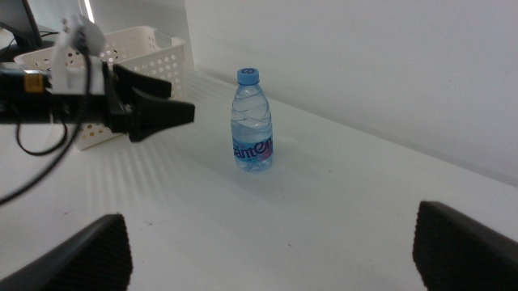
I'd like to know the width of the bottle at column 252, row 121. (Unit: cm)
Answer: 6.3
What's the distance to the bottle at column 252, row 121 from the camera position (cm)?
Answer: 54.3
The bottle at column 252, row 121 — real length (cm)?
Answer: 16.2
